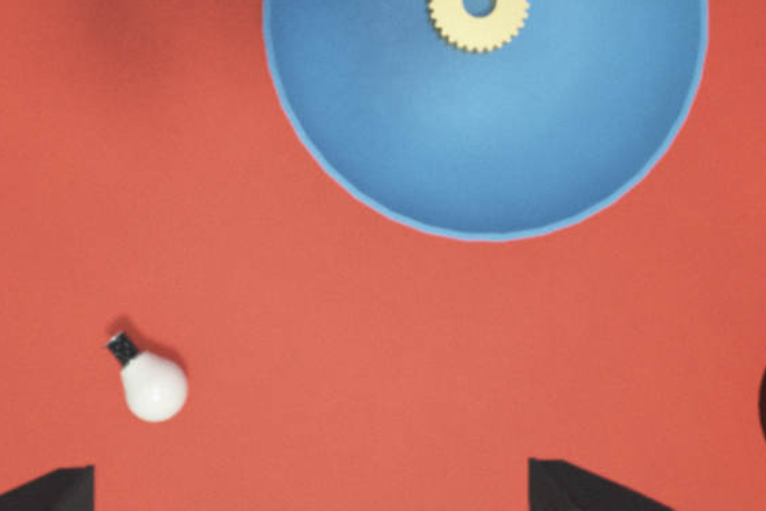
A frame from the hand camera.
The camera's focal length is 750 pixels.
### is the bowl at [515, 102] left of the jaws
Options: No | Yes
No

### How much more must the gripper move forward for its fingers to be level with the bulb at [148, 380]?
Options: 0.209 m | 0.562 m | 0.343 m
0.209 m

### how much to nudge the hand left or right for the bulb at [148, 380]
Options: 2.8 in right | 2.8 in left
2.8 in left

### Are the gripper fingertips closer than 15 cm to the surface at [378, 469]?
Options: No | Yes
No

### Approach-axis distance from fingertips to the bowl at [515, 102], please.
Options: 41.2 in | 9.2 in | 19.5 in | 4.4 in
9.2 in

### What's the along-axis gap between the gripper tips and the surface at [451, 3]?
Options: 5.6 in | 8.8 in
8.8 in

